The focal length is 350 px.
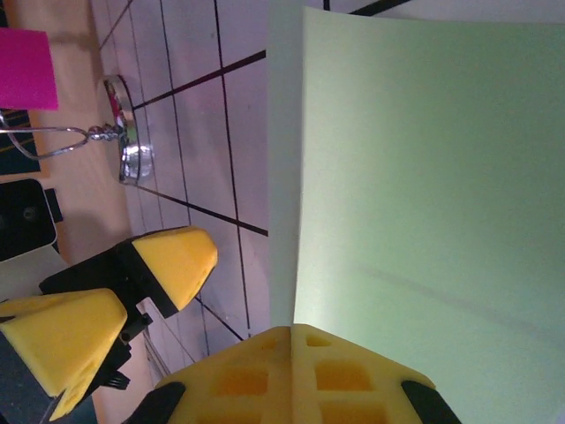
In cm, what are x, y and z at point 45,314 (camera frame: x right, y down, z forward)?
(-9.0, 3.7, 13.2)

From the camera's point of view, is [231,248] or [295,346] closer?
[295,346]

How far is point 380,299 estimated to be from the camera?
14.5 cm

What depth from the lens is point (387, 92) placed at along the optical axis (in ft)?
0.406

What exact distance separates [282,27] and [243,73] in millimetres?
45

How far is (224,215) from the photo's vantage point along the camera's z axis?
262mm

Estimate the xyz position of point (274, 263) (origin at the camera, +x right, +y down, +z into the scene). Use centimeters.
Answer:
(-0.4, 2.9, 21.4)

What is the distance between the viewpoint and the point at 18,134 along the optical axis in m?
0.539

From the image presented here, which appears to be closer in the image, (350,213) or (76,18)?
(350,213)

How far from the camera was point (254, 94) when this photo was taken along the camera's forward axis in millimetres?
196

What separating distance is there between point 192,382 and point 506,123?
0.101 meters

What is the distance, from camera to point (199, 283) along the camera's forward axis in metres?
0.232

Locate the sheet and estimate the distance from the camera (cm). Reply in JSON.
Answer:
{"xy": [425, 177], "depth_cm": 11.8}

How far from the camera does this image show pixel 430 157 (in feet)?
0.378

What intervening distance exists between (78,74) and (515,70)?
66.1 centimetres

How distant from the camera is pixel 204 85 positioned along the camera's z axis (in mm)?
247

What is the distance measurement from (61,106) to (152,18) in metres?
0.355

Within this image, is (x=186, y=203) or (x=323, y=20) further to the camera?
(x=186, y=203)
